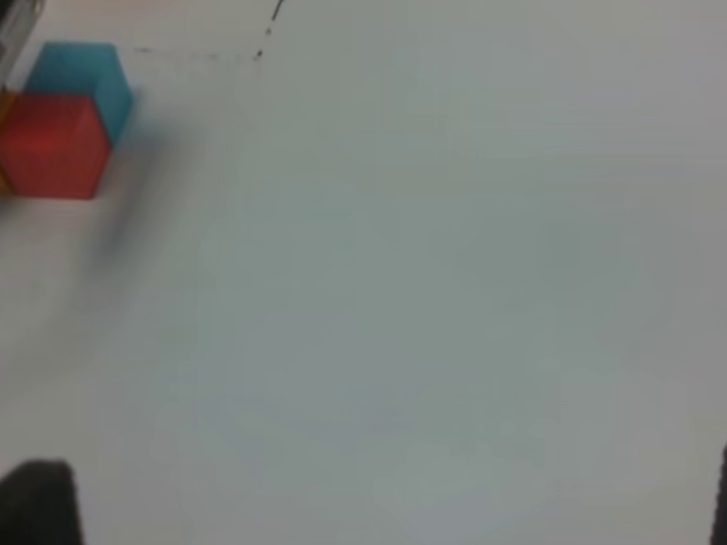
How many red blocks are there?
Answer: There is one red block.
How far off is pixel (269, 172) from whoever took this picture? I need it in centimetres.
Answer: The image puts pixel (269, 172) at a depth of 47.0 cm.
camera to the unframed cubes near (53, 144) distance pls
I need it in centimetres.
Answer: The unframed cubes near (53, 144) lie at roughly 44.4 cm from the camera.
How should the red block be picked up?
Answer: Grip it gently by two opposite sides, taking care not to knock the blocks touching it.
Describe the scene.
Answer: The view looks down on a mostly bare, pale surface. A few colored blocks sit together near the upper left, and some dark marks run along the top. Dark gripper parts show at the lower left and right edges.
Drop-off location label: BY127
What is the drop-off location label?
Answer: The drop-off location label is BY127.
